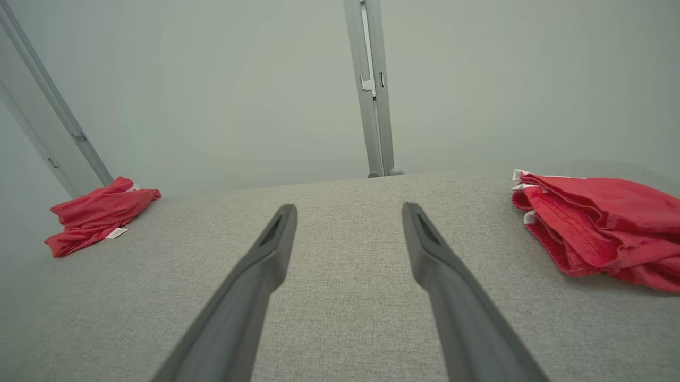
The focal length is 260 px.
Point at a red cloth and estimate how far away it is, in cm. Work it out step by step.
Location: (91, 215)
Edge pixels: (91, 192), (109, 233)
Apparent span = √((109 − 91)² + (233 − 192)²) = 45 px
True span ≈ 7.8 cm
Depth = focal length × true span / apparent span = 260 × 7.8 / 45 = 45.1 cm
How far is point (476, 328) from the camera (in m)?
0.061
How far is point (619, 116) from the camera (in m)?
0.592
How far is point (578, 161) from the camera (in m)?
0.414
